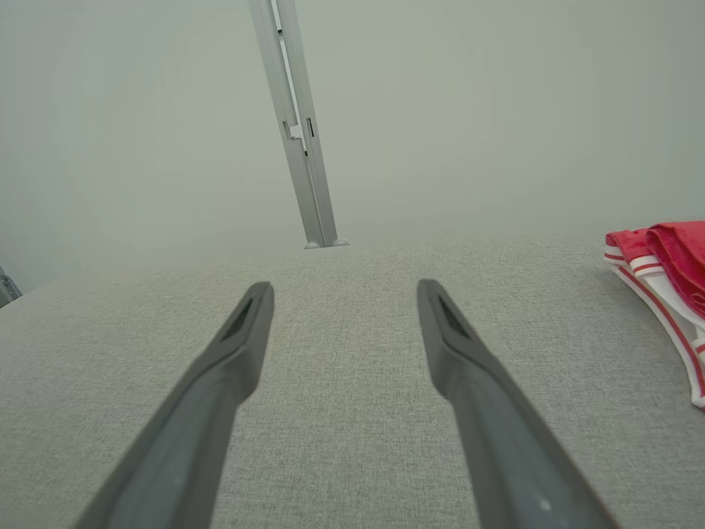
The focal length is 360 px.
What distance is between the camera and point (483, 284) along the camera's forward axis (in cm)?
34.5

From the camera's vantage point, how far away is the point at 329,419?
24.0 cm

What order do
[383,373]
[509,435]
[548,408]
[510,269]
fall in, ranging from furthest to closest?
[510,269]
[383,373]
[548,408]
[509,435]

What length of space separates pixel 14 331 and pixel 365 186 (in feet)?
1.988

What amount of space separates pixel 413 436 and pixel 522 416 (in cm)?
17.2

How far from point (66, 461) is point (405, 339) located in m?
0.262

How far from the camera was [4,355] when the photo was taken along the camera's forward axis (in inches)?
14.60

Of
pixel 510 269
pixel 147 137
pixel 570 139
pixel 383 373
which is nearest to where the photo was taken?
pixel 383 373

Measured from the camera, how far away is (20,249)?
98.9 centimetres

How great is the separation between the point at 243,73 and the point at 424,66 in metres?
0.336

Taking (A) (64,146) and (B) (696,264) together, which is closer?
(B) (696,264)

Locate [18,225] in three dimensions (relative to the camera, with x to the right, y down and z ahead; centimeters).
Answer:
(-93.4, -11.0, 94.6)

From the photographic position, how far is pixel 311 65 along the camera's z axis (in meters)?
0.652

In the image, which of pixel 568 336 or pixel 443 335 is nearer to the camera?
pixel 443 335

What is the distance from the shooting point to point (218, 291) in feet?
1.360

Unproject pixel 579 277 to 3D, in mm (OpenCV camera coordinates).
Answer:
(204, 12, 338)

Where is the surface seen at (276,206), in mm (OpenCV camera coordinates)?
(-168, -128, 802)

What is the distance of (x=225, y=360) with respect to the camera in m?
0.080

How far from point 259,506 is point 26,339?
0.386 metres

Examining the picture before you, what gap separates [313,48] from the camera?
2.094 feet

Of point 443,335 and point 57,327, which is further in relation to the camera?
point 57,327

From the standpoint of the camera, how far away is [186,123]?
740mm

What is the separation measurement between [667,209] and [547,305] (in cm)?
56.9
